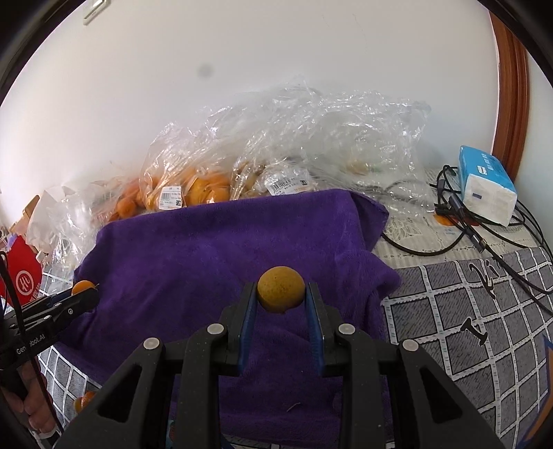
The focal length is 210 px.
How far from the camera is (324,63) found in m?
0.233

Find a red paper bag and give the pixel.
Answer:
[21,276]

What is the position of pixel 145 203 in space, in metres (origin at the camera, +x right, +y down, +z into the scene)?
(-0.230, -0.055, 0.310)

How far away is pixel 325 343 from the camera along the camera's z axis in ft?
0.231

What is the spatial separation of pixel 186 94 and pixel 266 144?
18.2 centimetres

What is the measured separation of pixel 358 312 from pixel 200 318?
0.413 feet

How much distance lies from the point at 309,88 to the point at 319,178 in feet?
0.495

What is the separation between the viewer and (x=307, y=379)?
115mm

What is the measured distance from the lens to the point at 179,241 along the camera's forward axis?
0.237 m

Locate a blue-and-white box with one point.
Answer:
(487,185)

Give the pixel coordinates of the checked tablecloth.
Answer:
[467,311]

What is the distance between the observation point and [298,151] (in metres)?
0.256

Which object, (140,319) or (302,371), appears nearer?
(302,371)

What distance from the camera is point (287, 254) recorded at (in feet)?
0.661

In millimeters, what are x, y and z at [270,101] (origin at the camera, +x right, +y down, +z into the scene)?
(-14, -190, 258)

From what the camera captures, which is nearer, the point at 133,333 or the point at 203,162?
the point at 133,333

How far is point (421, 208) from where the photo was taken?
0.720ft

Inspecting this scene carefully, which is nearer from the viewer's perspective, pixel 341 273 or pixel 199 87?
pixel 341 273

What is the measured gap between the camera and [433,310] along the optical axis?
0.134 m

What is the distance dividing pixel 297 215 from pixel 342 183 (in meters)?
0.076

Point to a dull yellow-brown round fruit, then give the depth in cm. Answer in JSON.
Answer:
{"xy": [281, 288], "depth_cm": 10.8}
